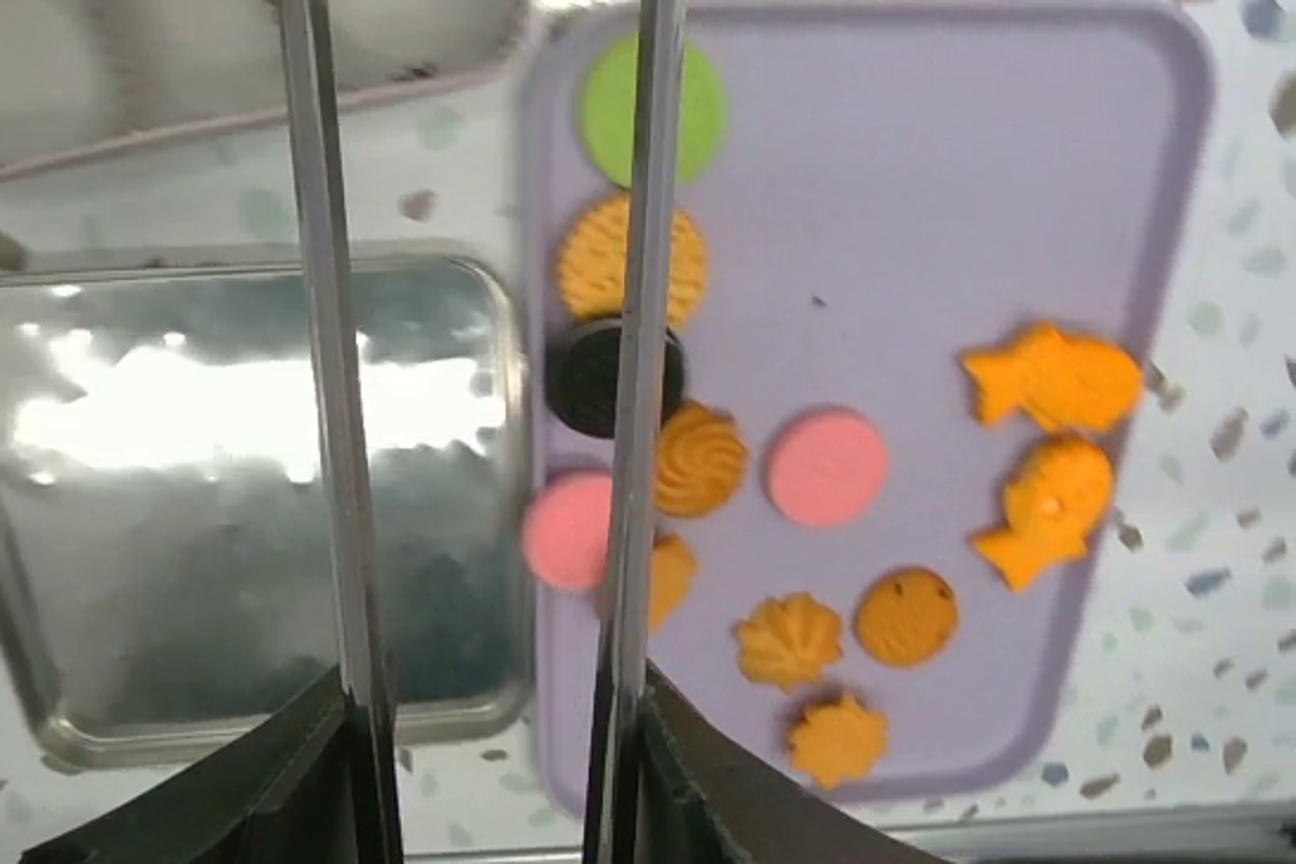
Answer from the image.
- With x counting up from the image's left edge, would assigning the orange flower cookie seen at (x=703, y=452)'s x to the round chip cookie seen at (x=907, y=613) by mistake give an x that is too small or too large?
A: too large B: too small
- B: too small
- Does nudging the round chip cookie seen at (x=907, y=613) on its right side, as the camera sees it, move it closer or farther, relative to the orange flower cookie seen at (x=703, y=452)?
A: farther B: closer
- B: closer
